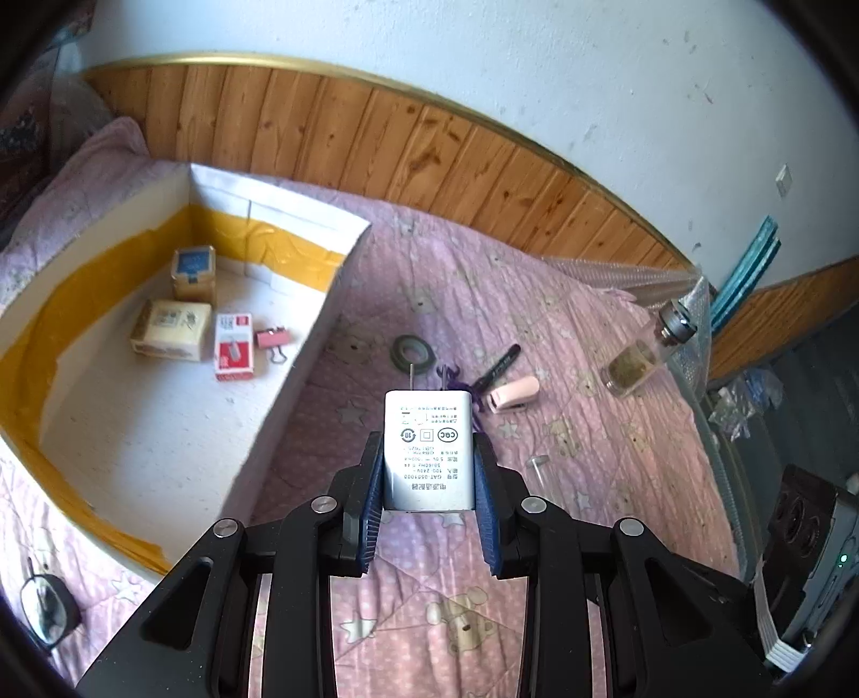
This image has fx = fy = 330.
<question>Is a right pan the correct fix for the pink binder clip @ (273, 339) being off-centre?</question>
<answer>No.</answer>
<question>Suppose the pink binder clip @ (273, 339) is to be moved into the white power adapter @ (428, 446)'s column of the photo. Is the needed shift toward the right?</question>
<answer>Yes.</answer>
